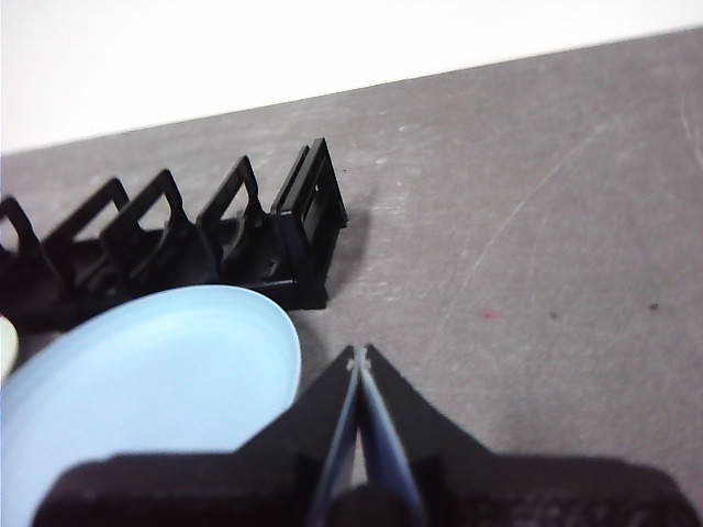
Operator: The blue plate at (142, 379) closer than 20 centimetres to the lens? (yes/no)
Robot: no
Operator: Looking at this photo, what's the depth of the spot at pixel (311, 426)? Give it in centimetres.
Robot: 8.6 centimetres
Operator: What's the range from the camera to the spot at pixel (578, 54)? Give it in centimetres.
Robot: 64.7 centimetres
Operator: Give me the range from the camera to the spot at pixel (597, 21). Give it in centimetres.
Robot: 66.0 centimetres
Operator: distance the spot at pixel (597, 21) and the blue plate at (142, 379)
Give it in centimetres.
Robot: 69.2 centimetres
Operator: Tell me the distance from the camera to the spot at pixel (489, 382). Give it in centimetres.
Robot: 25.8 centimetres
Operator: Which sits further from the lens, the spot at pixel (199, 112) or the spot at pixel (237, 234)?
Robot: the spot at pixel (199, 112)
